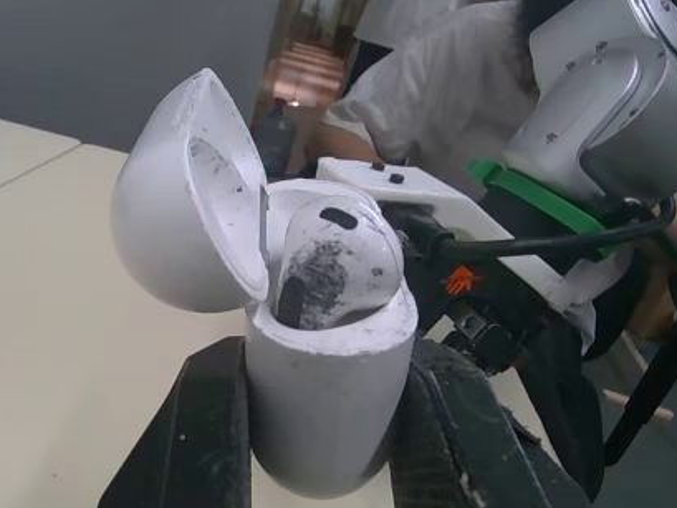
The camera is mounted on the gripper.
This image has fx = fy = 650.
The case @ (331, 386) and the point at (644, 397) differ in depth, and the closer of them is the case @ (331, 386).
Looking through the camera, the raised lid @ (184, 194) is about 7 centimeters away.
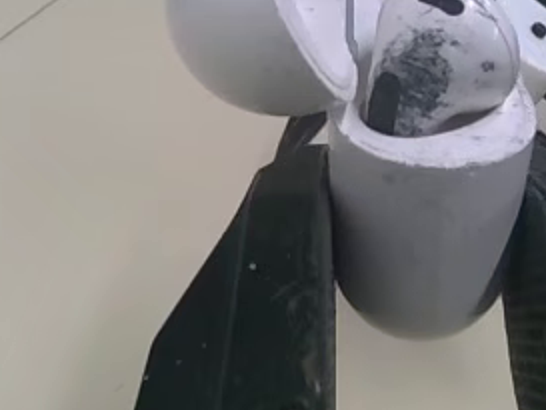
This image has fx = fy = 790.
Looking through the camera, the point at (493, 219) is about 7 centimeters away.
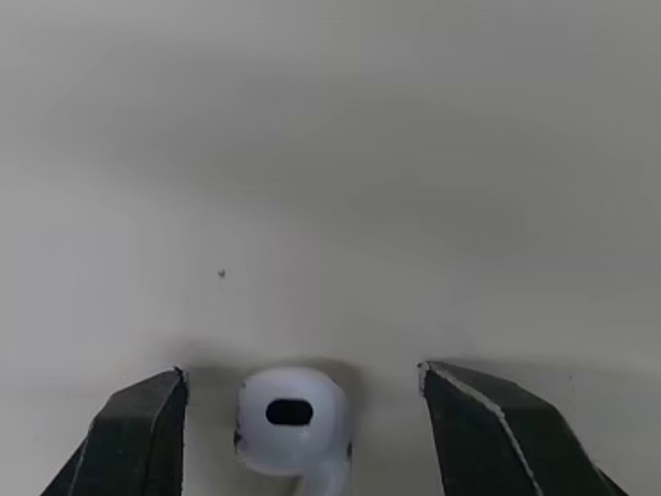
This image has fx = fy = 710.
Looking through the camera, the loose white earbud @ (293, 435) is about 10 centimeters away.
